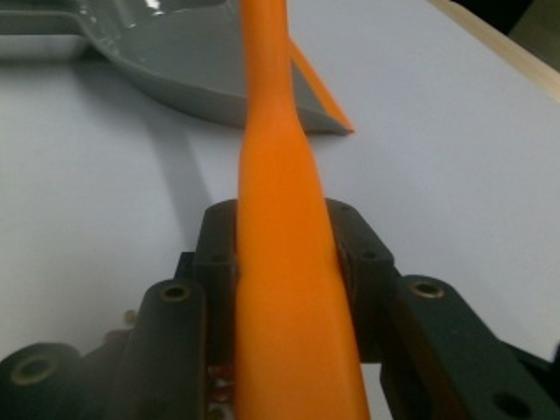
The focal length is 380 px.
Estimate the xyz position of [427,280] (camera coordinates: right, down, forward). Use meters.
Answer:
(0.027, 0.013, 0.074)

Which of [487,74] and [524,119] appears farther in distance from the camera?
[487,74]

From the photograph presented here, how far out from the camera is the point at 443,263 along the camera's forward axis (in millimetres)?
180

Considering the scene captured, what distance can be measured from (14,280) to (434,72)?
311 millimetres

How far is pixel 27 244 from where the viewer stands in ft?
0.465

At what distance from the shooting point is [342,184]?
202mm

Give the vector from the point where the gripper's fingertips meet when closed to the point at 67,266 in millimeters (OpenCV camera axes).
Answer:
(-80, 16, 27)

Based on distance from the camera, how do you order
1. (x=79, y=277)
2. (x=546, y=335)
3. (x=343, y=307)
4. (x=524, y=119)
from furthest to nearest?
1. (x=524, y=119)
2. (x=546, y=335)
3. (x=79, y=277)
4. (x=343, y=307)

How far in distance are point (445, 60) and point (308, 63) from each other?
126mm

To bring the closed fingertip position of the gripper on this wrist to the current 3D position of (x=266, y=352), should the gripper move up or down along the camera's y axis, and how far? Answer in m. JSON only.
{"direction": "down", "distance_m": 0.018}

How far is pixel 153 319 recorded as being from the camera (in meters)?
0.061

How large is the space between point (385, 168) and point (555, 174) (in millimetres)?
110

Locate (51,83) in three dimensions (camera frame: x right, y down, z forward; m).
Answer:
(-0.134, -0.074, 0.209)

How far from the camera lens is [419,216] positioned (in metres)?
0.198

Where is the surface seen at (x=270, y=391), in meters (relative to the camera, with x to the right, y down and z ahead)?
(-0.002, 0.029, 0.061)

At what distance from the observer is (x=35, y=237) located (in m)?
0.145

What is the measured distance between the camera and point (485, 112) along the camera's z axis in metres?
0.279

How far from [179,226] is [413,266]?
10.6 centimetres

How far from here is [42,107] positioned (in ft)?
0.638

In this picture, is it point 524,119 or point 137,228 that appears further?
point 524,119

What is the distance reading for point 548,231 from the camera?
209 mm

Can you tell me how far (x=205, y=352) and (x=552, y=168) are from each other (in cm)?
26.5

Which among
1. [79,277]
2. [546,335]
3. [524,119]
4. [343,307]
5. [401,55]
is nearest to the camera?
[343,307]

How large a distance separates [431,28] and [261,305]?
37.5 cm

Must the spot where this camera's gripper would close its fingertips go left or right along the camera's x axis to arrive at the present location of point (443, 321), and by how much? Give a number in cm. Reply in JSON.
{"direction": "right", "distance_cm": 2.8}

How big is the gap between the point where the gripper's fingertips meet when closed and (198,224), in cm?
6.3

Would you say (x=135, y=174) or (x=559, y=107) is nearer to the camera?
(x=135, y=174)
